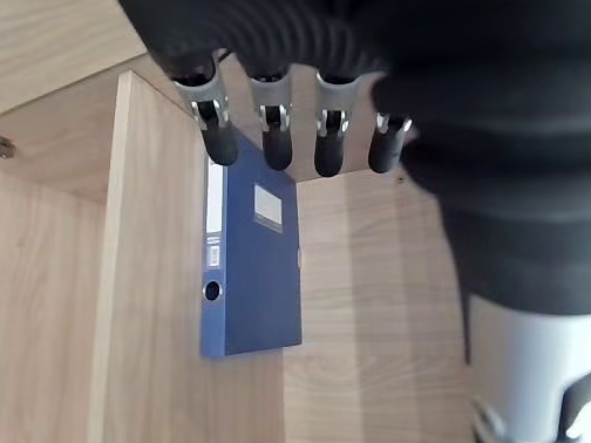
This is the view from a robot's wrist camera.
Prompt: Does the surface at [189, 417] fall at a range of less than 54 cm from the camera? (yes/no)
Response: yes

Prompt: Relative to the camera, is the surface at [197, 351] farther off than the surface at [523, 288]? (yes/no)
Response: yes

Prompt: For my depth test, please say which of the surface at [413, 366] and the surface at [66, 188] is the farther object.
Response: surface at [66, 188]

